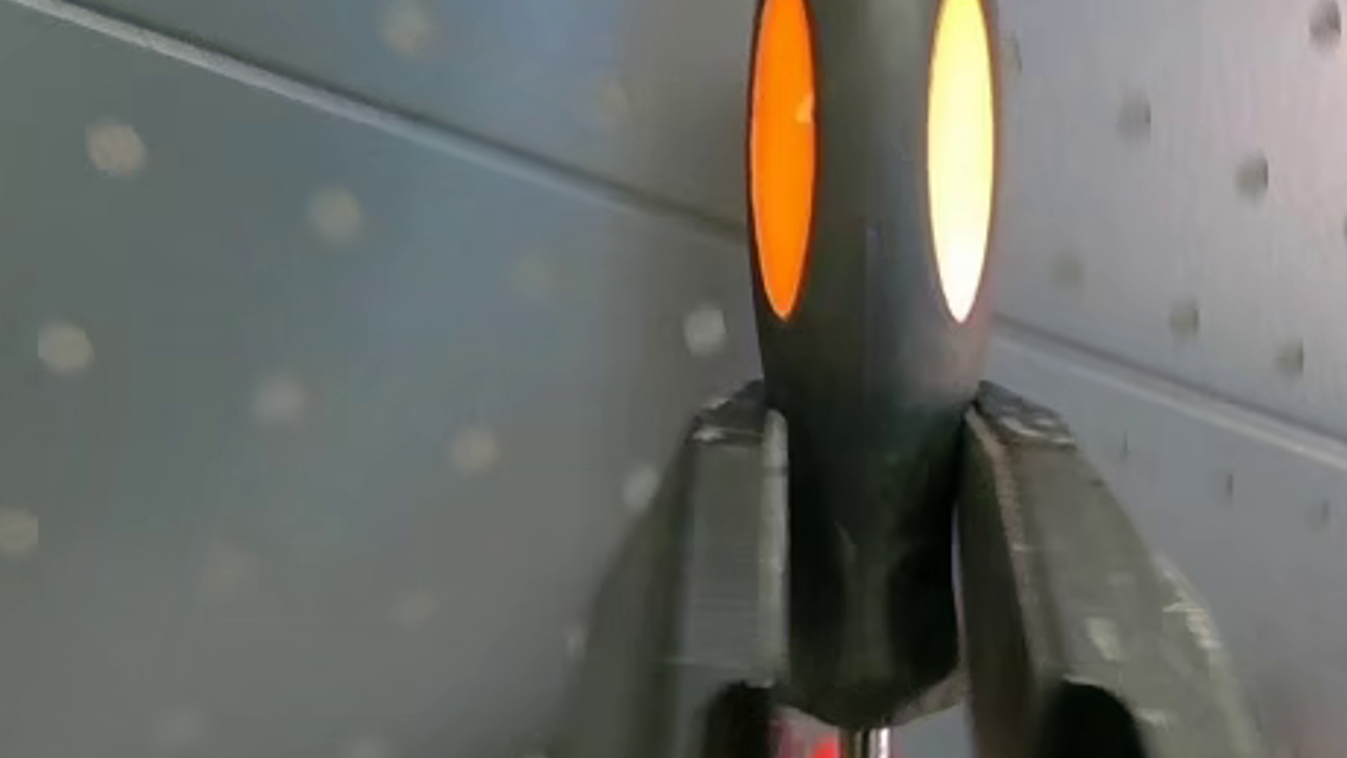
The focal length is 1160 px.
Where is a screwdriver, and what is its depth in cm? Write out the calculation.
Position in the image: (868, 267)
Edge pixels: (751, 278), (985, 278)
Size in the image = 985 - 751 = 234 px
Real size ≈ 2.3 cm
Depth = focal length · real size / size in the image = 1160 · 2.3 / 234 = 11.4 cm
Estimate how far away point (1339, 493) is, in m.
0.210
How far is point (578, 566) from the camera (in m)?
0.164
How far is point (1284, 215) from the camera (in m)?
0.184
